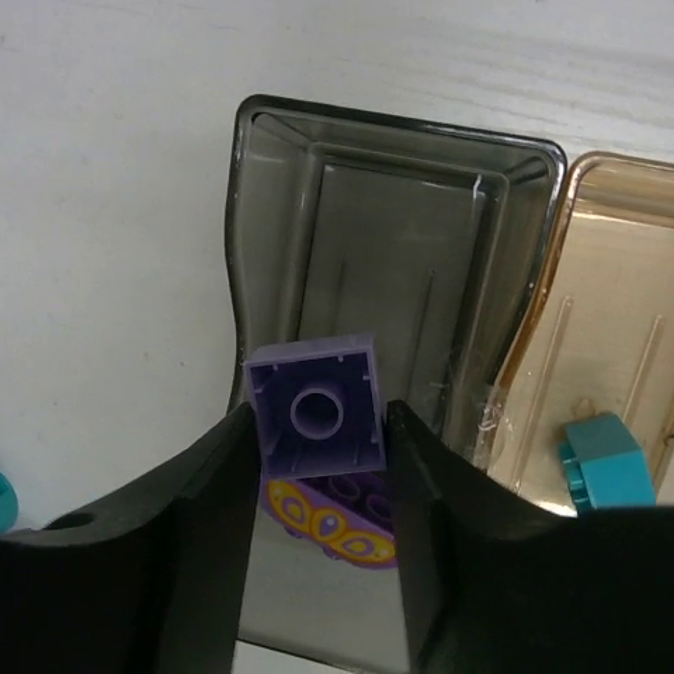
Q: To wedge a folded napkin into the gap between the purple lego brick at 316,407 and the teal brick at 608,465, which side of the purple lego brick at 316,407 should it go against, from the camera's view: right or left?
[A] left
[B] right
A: [B] right
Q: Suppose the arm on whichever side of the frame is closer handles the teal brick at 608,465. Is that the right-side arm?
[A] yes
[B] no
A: [A] yes
